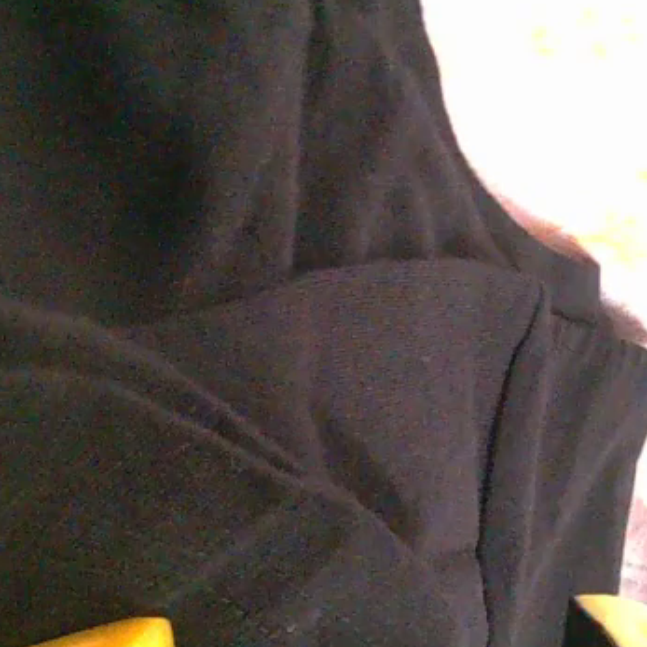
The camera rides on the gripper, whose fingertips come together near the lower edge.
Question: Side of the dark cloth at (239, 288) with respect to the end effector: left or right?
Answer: left

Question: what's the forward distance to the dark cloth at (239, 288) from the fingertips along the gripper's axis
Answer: 35 mm

